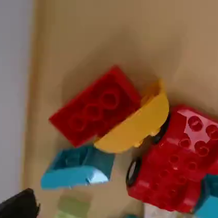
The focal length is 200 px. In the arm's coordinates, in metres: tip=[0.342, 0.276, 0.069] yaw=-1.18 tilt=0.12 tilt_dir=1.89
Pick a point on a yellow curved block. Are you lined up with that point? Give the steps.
Yellow curved block: pixel (136, 121)
Spot straight below the gripper: (140, 139)
Offset right in the picture ≈ -0.003 m
Offset up in the picture ≈ 0.014 m
Picture right, in the arm's axes = (cos(yaw), sin(yaw)) = (cos(-1.18), sin(-1.18)) = (0.381, -0.925)
Picture up, in the arm's axes = (-sin(yaw), cos(yaw)) = (0.925, 0.381)
Move = offset right × picture right + offset up × picture up = -0.003 × (0.381, -0.925) + 0.014 × (0.925, 0.381) = (0.012, 0.008) m
Target = tip + move = (0.342, 0.276) + (0.012, 0.008) = (0.354, 0.284) m
Length of the move = √(0.012² + 0.008²) = 0.014 m
Lined up (within 0.02 m)? 0.014 < 0.02, so yes
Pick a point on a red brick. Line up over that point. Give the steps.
Red brick: pixel (97, 107)
Spot straight below the gripper: (140, 139)
Offset right in the picture ≈ -0.031 m
Offset up in the picture ≈ 0.021 m
Picture right, in the arm's axes = (cos(yaw), sin(yaw)) = (cos(-1.18), sin(-1.18)) = (0.381, -0.925)
Picture up, in the arm's axes = (-sin(yaw), cos(yaw)) = (0.925, 0.381)
Move = offset right × picture right + offset up × picture up = -0.031 × (0.381, -0.925) + 0.021 × (0.925, 0.381) = (0.008, 0.037) m
Target = tip + move = (0.342, 0.276) + (0.008, 0.037) = (0.350, 0.313) m
Length of the move = √(0.008² + 0.037²) = 0.038 m
Lined up to begin with (within 0.02 m)? 0.038 ≥ 0.02, so no
